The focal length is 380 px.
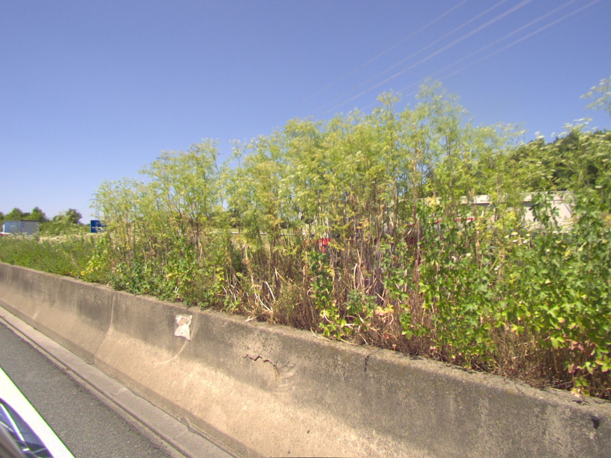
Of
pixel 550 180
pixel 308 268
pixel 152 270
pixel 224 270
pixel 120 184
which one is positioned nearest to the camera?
pixel 550 180

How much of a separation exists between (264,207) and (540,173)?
205cm

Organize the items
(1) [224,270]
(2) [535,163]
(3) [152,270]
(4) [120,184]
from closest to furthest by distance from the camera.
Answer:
(2) [535,163] < (1) [224,270] < (3) [152,270] < (4) [120,184]

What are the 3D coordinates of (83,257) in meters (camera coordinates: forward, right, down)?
(6.96, -4.02, 0.51)

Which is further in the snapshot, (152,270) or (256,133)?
(152,270)

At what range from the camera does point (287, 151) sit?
12.7ft

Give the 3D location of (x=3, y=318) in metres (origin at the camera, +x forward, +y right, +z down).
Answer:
(7.11, -5.57, 1.61)

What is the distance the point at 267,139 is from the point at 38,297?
5.61m

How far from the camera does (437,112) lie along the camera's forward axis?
8.20 ft

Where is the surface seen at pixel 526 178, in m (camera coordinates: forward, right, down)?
(2.35, 1.37, -0.30)

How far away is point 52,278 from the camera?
644 centimetres

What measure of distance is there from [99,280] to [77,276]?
52.1 inches

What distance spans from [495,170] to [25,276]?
342 inches

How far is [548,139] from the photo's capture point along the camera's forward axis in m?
2.21

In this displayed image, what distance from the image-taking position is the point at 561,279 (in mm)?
2569

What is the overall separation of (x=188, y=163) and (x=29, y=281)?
505 cm

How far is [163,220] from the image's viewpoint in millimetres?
4551

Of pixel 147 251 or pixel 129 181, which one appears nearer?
pixel 129 181

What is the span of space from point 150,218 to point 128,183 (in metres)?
0.53

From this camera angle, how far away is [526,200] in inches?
92.9

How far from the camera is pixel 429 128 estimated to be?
287cm

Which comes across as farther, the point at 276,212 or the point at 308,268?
the point at 308,268

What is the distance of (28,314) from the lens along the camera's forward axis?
22.1 feet
